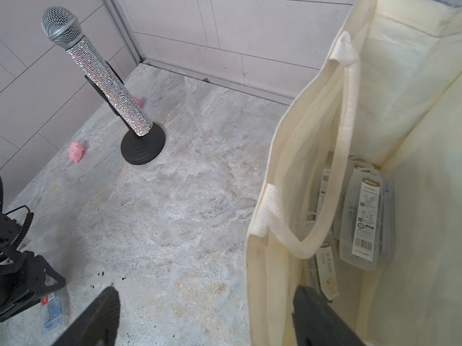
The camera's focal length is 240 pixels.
Question: how much do we translate the arm in the plane perpendicular to the gripper's axis to target the tall cream canvas bag at (436, 92)
[A] left by 25.0 cm, then down by 2.9 cm
[B] right by 25.0 cm, then up by 2.9 cm
[C] right by 25.0 cm, then down by 2.9 cm
[D] left by 25.0 cm, then up by 2.9 cm
Answer: [B] right by 25.0 cm, then up by 2.9 cm

Question: How far away along the pointing direction is the tall cream canvas bag at (436, 92) from the gripper fingertips?
[A] 21.0 cm
[B] 49.8 cm
[C] 32.3 cm
[D] 13.6 cm
Answer: [A] 21.0 cm

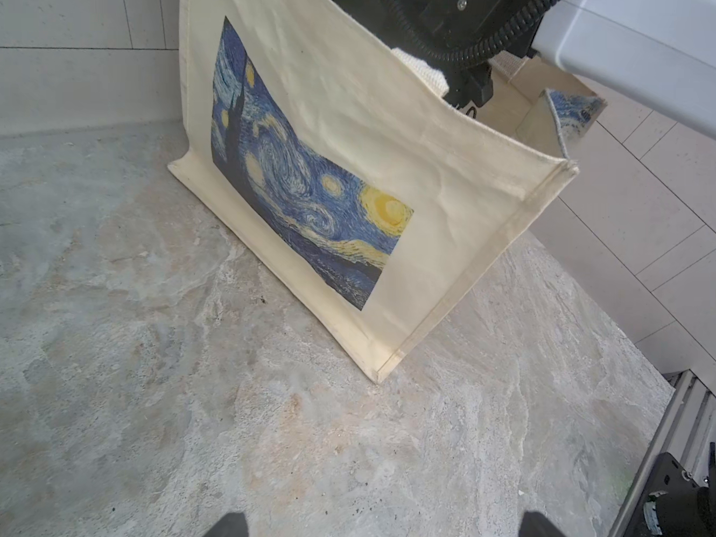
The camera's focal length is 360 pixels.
Question: how much do we translate the arm in the plane perpendicular to the gripper's axis to target the canvas bag at (373, 193)
[A] left by 0.9 cm, then down by 4.5 cm
[B] left by 0.9 cm, then up by 4.5 cm
Answer: [B] left by 0.9 cm, then up by 4.5 cm

Question: How far away along the pointing direction is the canvas bag at (373, 193) from the gripper fingertips?
[A] 41.9 cm
[B] 5.5 cm
[C] 10.8 cm
[D] 21.3 cm
Answer: [D] 21.3 cm

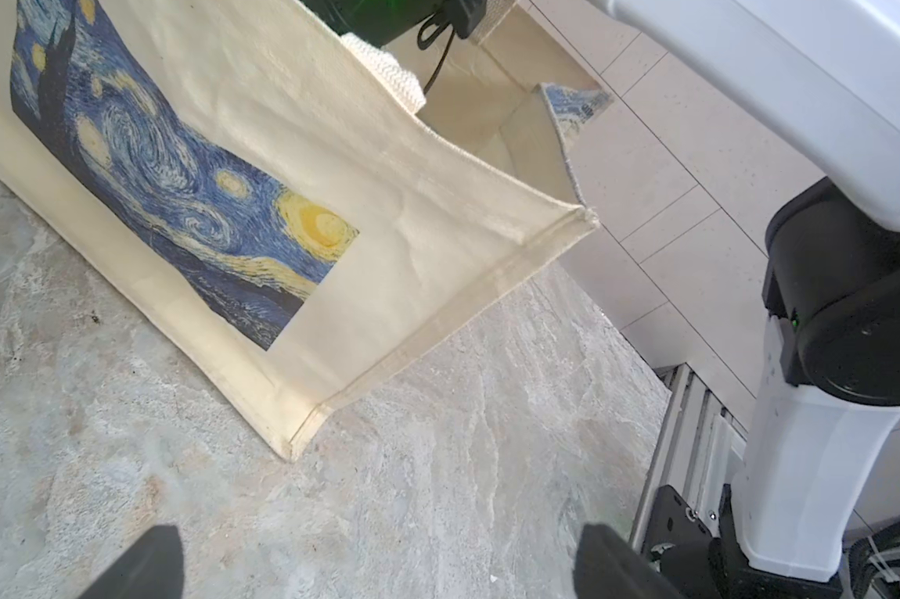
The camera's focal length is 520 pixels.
Question: How far away along the pointing direction is the canvas bag at (297, 224) from the gripper fingertips?
[A] 17.7 cm
[B] 80.9 cm
[C] 37.9 cm
[D] 8.3 cm
Answer: [A] 17.7 cm

